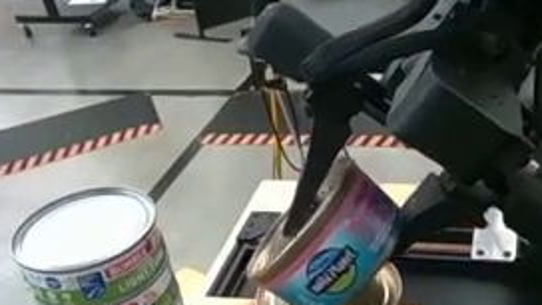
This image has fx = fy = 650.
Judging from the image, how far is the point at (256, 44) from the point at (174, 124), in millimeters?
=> 2862 mm
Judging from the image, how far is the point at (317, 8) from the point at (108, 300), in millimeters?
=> 921 mm
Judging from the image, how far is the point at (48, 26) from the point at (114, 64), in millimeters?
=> 1037 mm
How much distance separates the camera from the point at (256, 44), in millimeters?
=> 311 mm
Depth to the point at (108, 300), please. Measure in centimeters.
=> 38 cm
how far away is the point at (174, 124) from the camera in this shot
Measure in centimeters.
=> 314 cm
